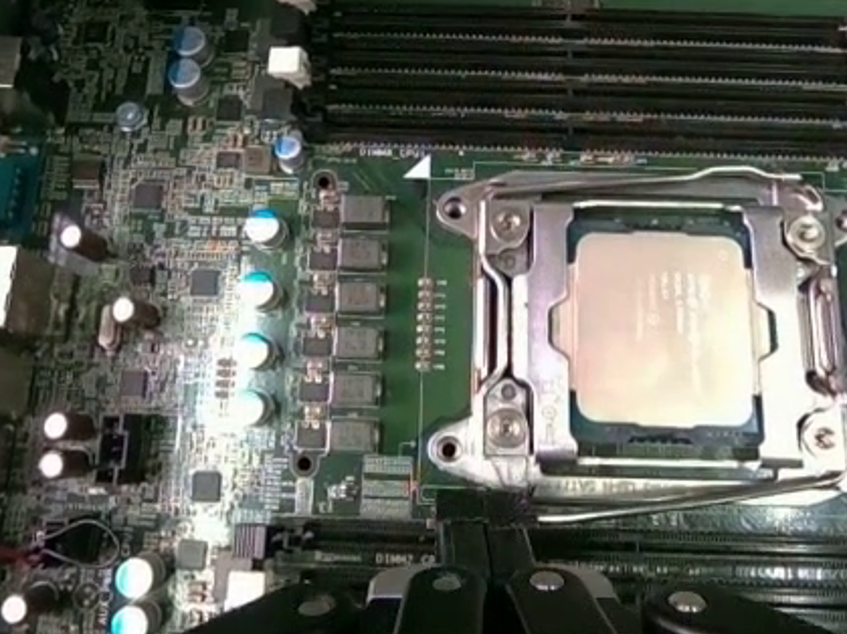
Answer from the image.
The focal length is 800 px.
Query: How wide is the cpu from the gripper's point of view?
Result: Approximately 4.4 cm.
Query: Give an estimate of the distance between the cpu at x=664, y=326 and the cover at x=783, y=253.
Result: It's about 3.4 cm.
